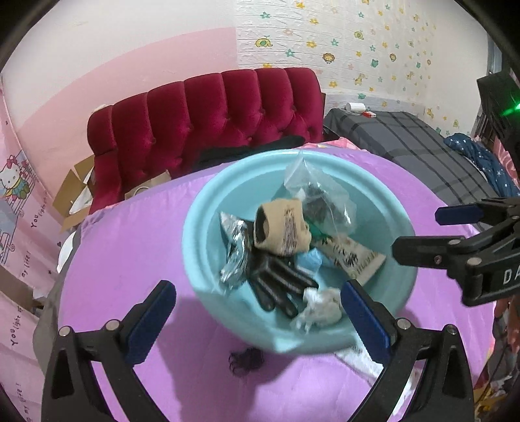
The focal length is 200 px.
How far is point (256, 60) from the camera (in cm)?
79.7
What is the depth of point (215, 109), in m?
0.806
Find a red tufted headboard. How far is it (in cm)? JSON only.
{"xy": [208, 120], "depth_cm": 82.3}
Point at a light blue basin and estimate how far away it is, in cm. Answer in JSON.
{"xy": [201, 214], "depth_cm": 22.7}
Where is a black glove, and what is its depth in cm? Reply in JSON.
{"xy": [279, 286], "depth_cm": 23.6}
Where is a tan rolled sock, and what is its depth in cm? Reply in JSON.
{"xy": [281, 230], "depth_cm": 21.7}
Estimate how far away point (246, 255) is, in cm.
23.0
